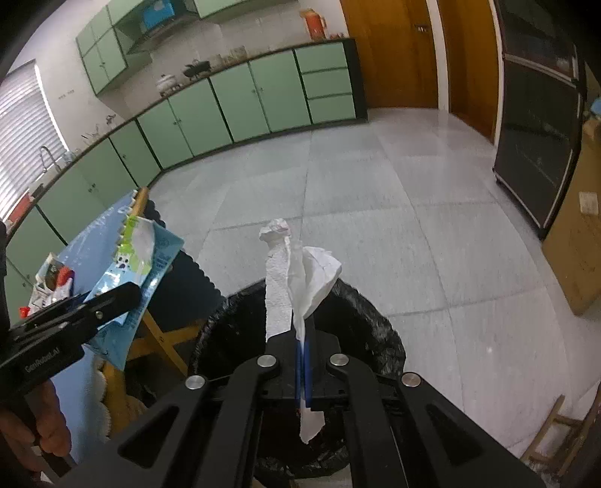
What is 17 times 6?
17 times 6 is 102.
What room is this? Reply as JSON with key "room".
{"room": "kitchen"}
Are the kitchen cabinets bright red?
No, they're green.
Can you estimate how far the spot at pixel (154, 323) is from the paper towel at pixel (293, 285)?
44.2 cm
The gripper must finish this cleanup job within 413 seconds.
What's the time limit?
The time limit is 413 seconds.
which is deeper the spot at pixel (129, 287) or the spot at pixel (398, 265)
the spot at pixel (398, 265)
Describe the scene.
A black gripper holds a crumpled white paper over a bin with a black liner. Behind it is a kitchen with green cabinets along the wall and a pale tiled floor. Another black device and a blue and green packet are at the left, by a table with a blue cover.
